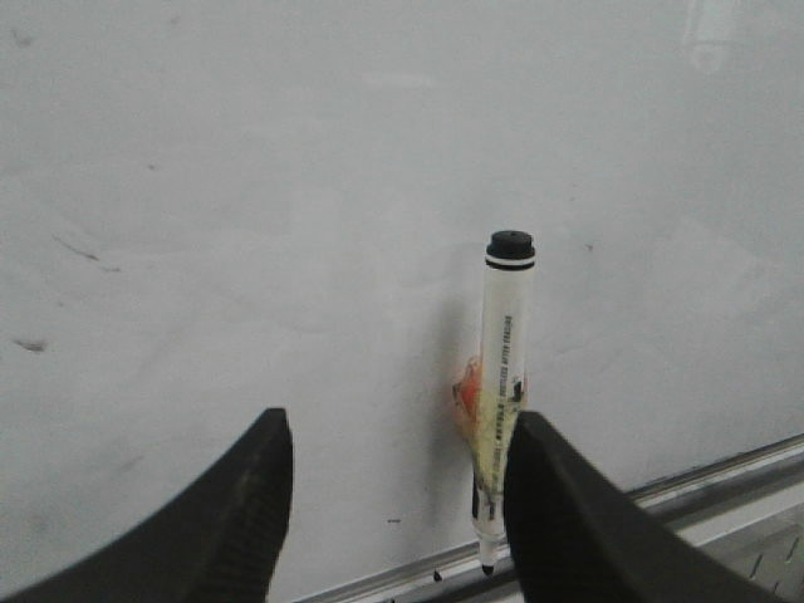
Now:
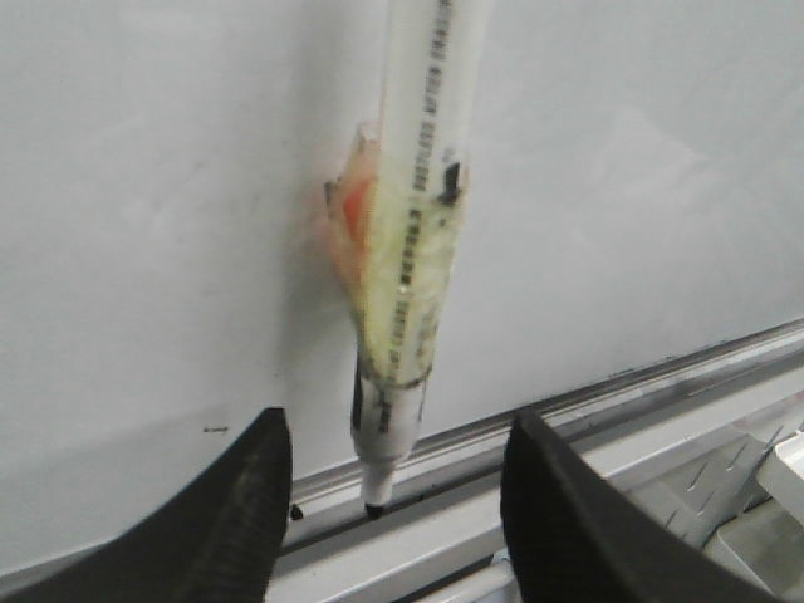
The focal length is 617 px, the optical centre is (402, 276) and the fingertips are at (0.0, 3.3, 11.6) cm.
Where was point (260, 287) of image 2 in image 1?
[420, 440]
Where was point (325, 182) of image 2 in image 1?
[453, 385]
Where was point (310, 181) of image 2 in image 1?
[445, 385]
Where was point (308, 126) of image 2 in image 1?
[444, 360]
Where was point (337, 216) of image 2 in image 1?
[460, 404]
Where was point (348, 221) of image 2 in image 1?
[466, 408]
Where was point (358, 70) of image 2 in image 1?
[468, 332]
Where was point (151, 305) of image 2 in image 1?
[371, 453]
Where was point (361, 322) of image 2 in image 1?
[476, 458]
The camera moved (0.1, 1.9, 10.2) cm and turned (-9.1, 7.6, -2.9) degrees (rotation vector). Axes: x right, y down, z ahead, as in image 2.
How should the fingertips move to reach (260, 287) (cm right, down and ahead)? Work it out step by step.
Same point in image 1: (420, 440)
Lens distortion: small
Corrected for the turn = (420, 440) rotated by (9.1, -7.6, 2.9) degrees = (333, 338)
Shift in x = 333 - 260 = 73 px
Pixels from centre = 333 - 402 = -69 px
Depth = (focal length * move right - pixels from centre * move ahead) / shift = (617 * 0.1 - (-69) * 10.2) / 73 = (61.7 - (-703.8)) / 73 = 765.5 / 73 = 10.5 cm
Right of the camera = (x - centre x) * depth / focal length = (260 - 402) * 10.5 / 617 = -2.4 cm
Down from the camera = (y - centre y) * depth / focal length = (287 - 276) * 10.5 / 617 = 0.2 cm
From the fingertips = (right, down, depth) - fingertips = (-2.4, 0.2, 10.5) - (0.0, 3.3, 11.6) = (-2.4, -3.1, -1.1) cm
If I closed now, would that point be between the fingertips? no
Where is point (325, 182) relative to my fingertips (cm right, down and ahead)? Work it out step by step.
Same point in image 1: (453, 385)
Lens distortion: small
Corrected for the turn = (453, 385) rotated by (9.1, -7.6, 2.9) degrees = (368, 286)
Shift in y = 286 - 182 = 104 px
Pixels from centre = 286 - 276 = 10 px
Depth = (focal length * move down - pixels from centre * move ahead) / shift = (617 * 1.9 - 10 * 10.2) / 104 = (1172.3 - 102) / 104 = 1070.3 / 104 = 10.3 cm
Right of the camera = (x - centre x) * depth / focal length = (325 - 402) * 10.3 / 617 = -1.3 cm
Down from the camera = (y - centre y) * depth / focal length = (182 - 276) * 10.3 / 617 = -1.6 cm
From the fingertips = (right, down, depth) - fingertips = (-1.3, -1.6, 10.3) - (0.0, 3.3, 11.6) = (-1.3, -4.9, -1.3) cm
If I closed now, would that point be between the fingertips? no
